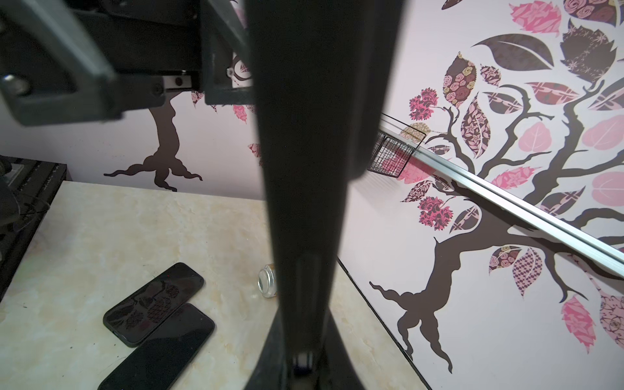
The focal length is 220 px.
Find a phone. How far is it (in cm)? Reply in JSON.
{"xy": [137, 314], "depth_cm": 35.7}
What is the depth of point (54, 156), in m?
0.549
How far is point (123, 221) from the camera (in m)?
0.499
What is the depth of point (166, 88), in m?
0.154
